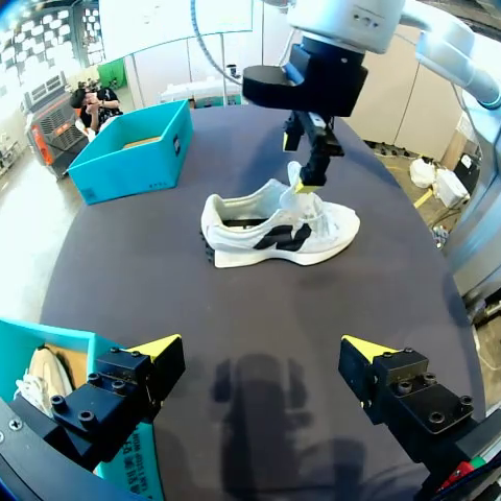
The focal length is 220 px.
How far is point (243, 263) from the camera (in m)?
0.384
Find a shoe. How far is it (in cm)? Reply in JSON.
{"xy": [281, 223], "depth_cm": 33.6}
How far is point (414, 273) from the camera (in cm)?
38.4
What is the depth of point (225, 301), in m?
0.353
